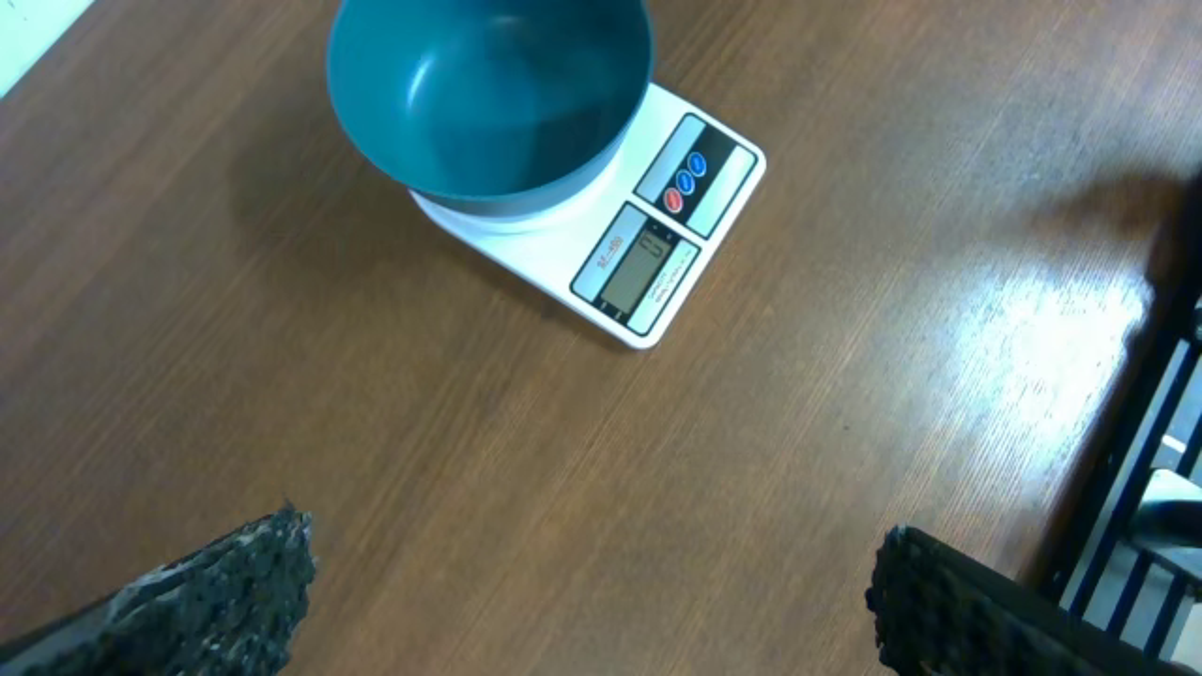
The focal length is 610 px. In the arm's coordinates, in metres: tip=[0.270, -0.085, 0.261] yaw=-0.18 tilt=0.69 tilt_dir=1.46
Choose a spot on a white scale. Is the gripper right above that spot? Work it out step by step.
White scale: pixel (615, 250)
Where the gripper would land: (623, 502)
Offset right in the image ≈ -0.006 m
Offset up in the image ≈ 0.149 m
Image right, in the arm's axes = (cos(yaw), sin(yaw)) = (cos(-0.18), sin(-0.18)) = (0.984, -0.179)
Image up, in the arm's axes = (-sin(yaw), cos(yaw)) = (0.179, 0.984)
Move = offset right · image right + offset up · image up = -0.006 · (0.984, -0.179) + 0.149 · (0.179, 0.984) = (0.021, 0.148) m
Goal = tip + move = (0.270, -0.085) + (0.021, 0.148) = (0.291, 0.063) m
Distance to move = √(0.021² + 0.148²) = 0.149 m
Lined up (within 0.02 m)? 0.149 ≥ 0.02, so no
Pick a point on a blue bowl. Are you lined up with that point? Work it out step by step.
Blue bowl: pixel (491, 87)
Where the gripper would land: (623, 502)
Offset right in the image ≈ -0.083 m
Offset up in the image ≈ 0.248 m
Image right, in the arm's axes = (cos(yaw), sin(yaw)) = (cos(-0.18), sin(-0.18)) = (0.984, -0.179)
Image up, in the arm's axes = (-sin(yaw), cos(yaw)) = (0.179, 0.984)
Move = offset right · image right + offset up · image up = -0.083 · (0.984, -0.179) + 0.248 · (0.179, 0.984) = (-0.037, 0.259) m
Goal = tip + move = (0.270, -0.085) + (-0.037, 0.259) = (0.233, 0.174) m
Distance to move = √((-0.037)² + 0.259²) = 0.262 m
Lined up (within 0.02 m)? 0.262 ≥ 0.02, so no
